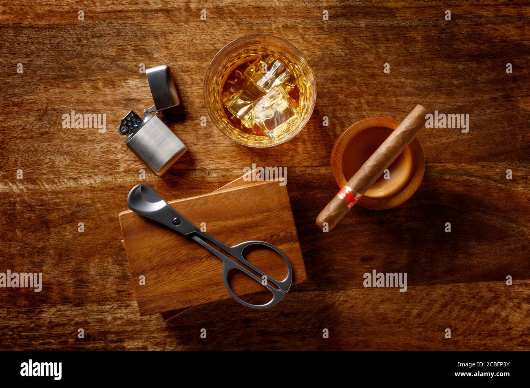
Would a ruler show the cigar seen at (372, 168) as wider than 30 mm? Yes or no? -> No
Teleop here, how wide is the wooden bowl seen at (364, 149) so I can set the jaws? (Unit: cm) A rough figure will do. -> About 8 cm
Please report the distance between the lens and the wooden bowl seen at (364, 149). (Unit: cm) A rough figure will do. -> About 44 cm
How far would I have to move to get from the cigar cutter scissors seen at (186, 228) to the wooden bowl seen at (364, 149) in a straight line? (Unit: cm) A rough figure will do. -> About 18 cm
